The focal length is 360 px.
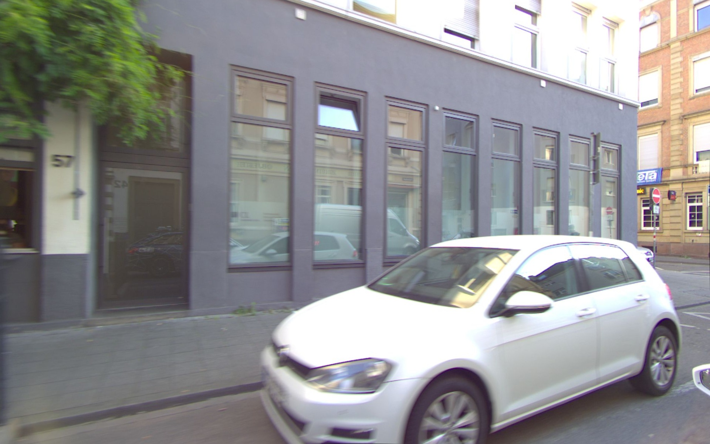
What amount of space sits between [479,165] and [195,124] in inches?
234

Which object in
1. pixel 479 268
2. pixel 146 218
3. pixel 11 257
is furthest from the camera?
pixel 146 218

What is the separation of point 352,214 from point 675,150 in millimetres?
24687

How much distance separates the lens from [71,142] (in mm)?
4750

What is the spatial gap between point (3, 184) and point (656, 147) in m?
32.2

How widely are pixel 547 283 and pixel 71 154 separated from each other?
5869 millimetres

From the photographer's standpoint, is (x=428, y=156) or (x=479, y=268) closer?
(x=479, y=268)

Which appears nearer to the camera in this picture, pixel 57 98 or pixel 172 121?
pixel 57 98

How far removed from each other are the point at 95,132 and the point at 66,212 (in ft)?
4.09

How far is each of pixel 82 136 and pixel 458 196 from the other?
7.31 meters

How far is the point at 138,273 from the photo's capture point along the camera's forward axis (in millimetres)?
5726

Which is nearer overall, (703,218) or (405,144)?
(405,144)

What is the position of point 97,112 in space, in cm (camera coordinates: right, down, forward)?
(-338, -140, 474)

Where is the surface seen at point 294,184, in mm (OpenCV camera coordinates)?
(-1086, -670, 6247)

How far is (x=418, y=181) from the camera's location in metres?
7.61

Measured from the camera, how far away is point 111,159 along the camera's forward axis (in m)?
5.54

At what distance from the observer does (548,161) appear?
9.50m

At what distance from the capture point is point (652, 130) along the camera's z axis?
76.2 feet

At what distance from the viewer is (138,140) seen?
227 inches

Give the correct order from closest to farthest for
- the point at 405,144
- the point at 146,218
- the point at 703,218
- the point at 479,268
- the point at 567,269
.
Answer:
the point at 567,269, the point at 479,268, the point at 146,218, the point at 405,144, the point at 703,218

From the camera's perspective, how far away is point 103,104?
4369mm

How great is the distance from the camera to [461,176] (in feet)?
28.5

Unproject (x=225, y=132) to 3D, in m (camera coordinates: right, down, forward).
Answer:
(-2.09, -1.39, 5.72)
